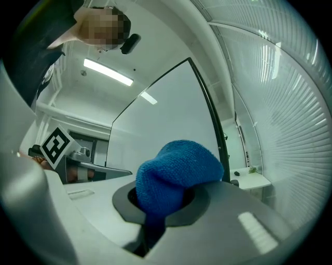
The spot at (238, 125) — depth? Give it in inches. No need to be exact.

72 in

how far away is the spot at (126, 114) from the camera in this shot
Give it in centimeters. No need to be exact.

64 cm

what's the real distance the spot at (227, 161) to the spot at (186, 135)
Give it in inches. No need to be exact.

5 in

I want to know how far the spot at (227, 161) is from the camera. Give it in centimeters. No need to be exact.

15 cm

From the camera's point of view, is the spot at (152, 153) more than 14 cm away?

Yes

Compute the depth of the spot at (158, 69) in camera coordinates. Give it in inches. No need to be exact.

63 in

